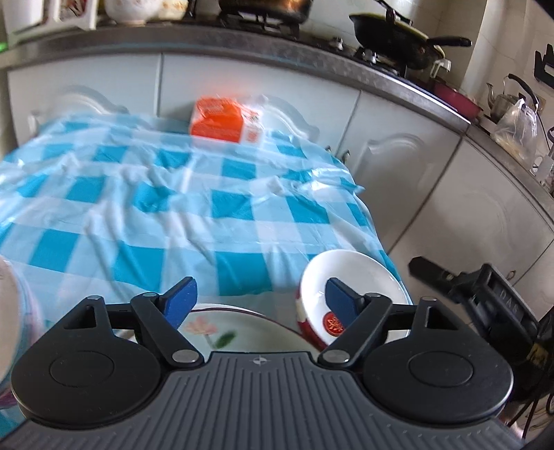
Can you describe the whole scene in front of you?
You are looking at a kitchen table covered with a blue and white checked cloth, with white dishes with floral decoration near your black gripper and an orange item farther back. Behind the table are pale cabinets below a dark countertop with pans on it.
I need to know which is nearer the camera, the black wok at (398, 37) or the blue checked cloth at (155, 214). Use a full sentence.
The black wok at (398, 37) and the blue checked cloth at (155, 214) differ in depth, and the closer of them is the blue checked cloth.
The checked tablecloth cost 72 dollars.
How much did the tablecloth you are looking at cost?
The tablecloth cost 72 dollars.
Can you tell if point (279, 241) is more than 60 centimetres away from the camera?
no
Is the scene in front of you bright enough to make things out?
Yes, the scene is well lit and objects are easy to make out.
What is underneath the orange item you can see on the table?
A blue and white checked cloth is underneath it.
